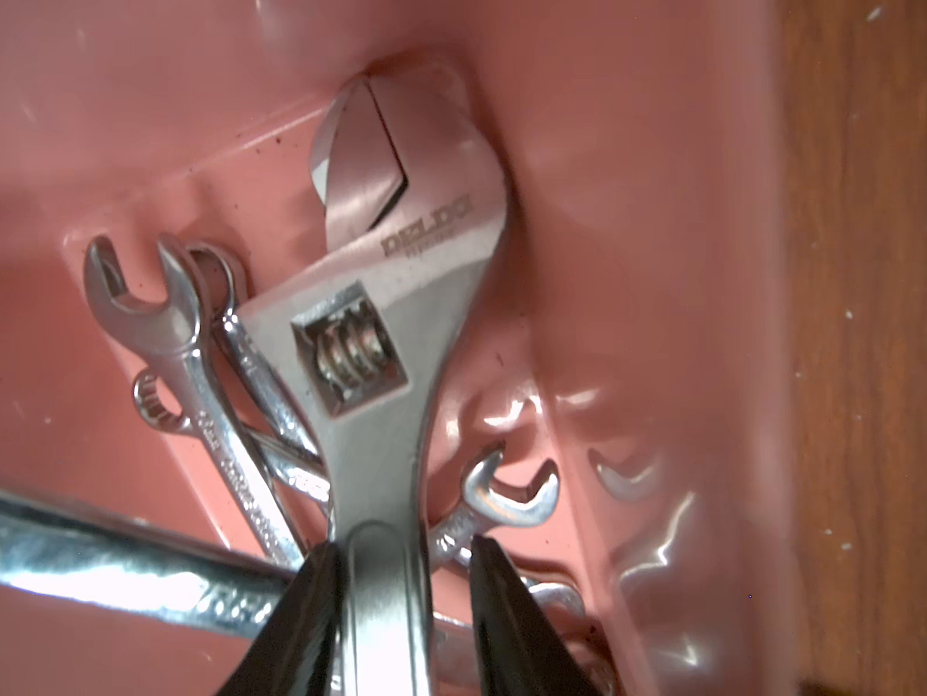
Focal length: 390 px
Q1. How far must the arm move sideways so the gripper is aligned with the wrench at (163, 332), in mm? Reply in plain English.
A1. That's 74 mm to the left.

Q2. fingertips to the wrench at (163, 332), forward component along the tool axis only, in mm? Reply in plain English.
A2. Close to 40 mm.

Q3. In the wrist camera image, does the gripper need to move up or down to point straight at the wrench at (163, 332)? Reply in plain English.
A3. Up, in the image.

